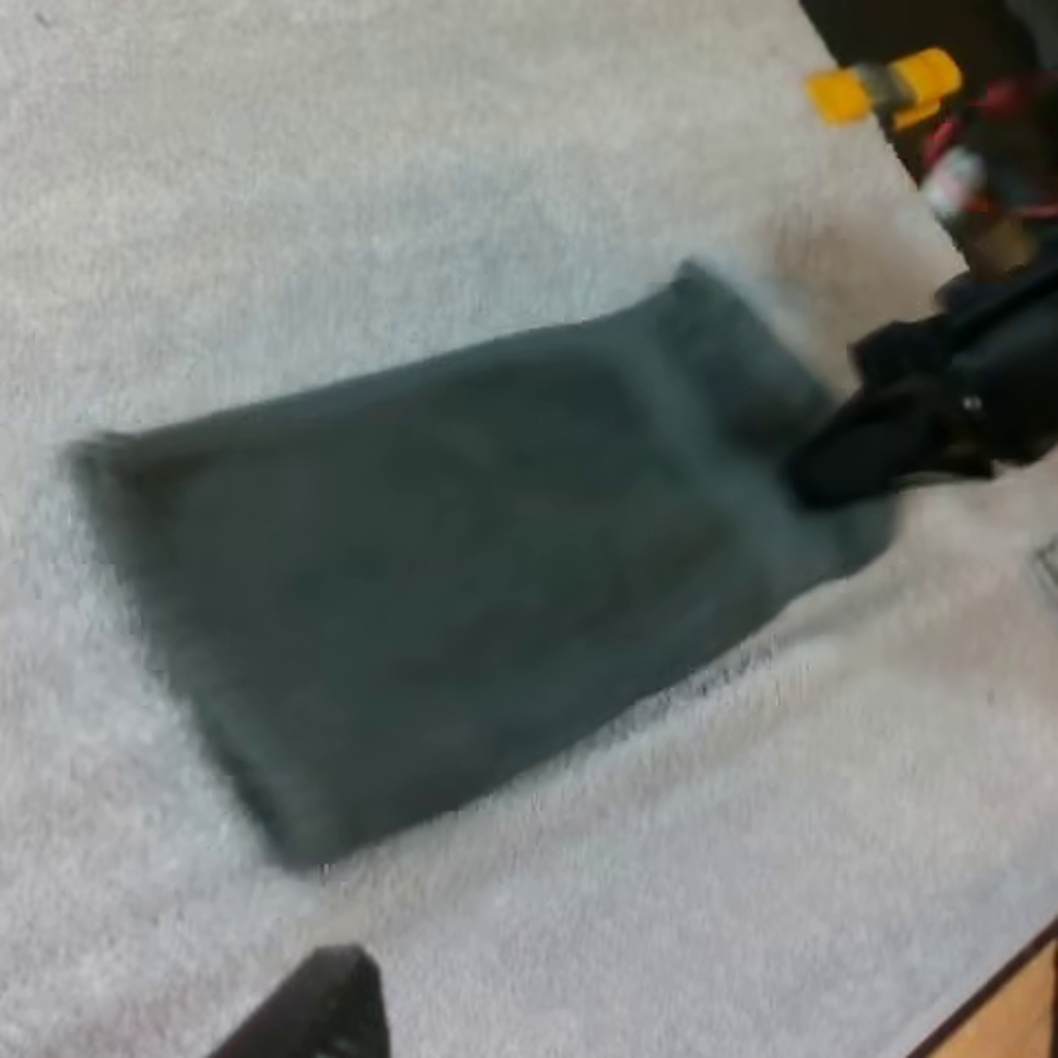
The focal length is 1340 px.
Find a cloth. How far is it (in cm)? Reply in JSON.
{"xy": [406, 578], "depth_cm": 44.1}
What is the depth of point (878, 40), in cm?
74.7
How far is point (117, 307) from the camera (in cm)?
42.7
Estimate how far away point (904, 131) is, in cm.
71.3
